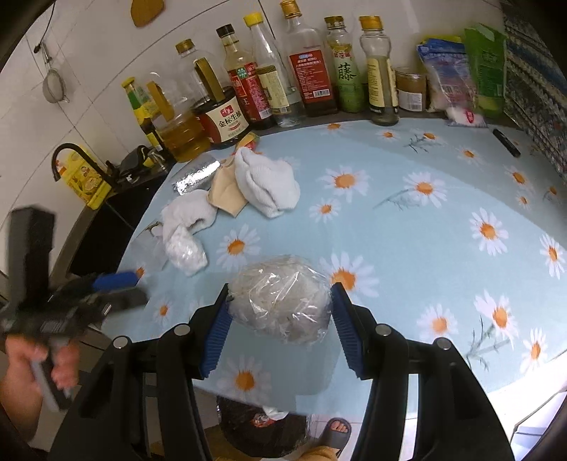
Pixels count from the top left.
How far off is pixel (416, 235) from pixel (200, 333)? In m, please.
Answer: 0.213 m
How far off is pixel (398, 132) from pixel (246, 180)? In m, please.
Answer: 0.266 m
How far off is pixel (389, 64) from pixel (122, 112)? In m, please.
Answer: 0.699 m
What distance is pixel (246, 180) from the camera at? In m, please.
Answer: 0.241 m
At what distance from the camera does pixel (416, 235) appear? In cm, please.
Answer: 19.4 cm
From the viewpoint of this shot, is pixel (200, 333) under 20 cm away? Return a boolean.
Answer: true
